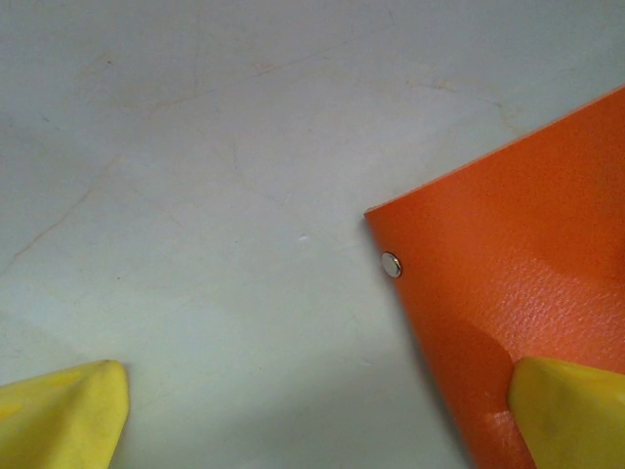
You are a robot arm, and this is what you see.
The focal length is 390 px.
How far left or right, up or down, and forward or back must the fingertips move to reach the holder at (518, 274)? Round it. Answer in a sentence.
Answer:
It needs 5 centimetres to the right, 3 centimetres up and 1 centimetre forward.
